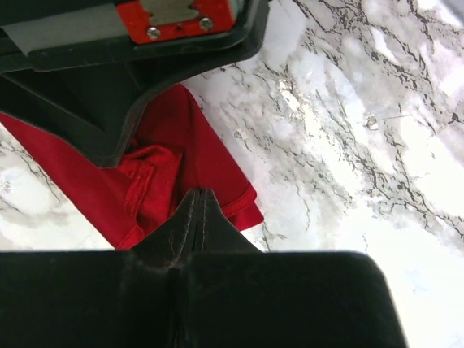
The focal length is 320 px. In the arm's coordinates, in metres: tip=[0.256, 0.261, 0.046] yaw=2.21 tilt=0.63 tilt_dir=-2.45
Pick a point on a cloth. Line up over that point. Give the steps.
Cloth: at (176, 154)
Going straight down, the gripper lands at: (204, 182)
Offset right in the picture ≈ -0.014 m
Offset up in the picture ≈ 0.017 m
Picture right, in the arm's axes = (cos(yaw), sin(yaw)) = (cos(2.21), sin(2.21)) = (-0.597, 0.803)
Picture up, in the arm's axes = (-sin(yaw), cos(yaw)) = (-0.803, -0.597)
Move = offset right × picture right + offset up × picture up = -0.014 × (-0.597, 0.803) + 0.017 × (-0.803, -0.597) = (-0.005, -0.021) m
Goal = tip + move = (0.256, 0.261) + (-0.005, -0.021) = (0.251, 0.240) m
Distance to move = √((-0.005)² + (-0.021)²) = 0.022 m
Lined up before moving (within 0.02 m)? 0.022 ≥ 0.02, so no
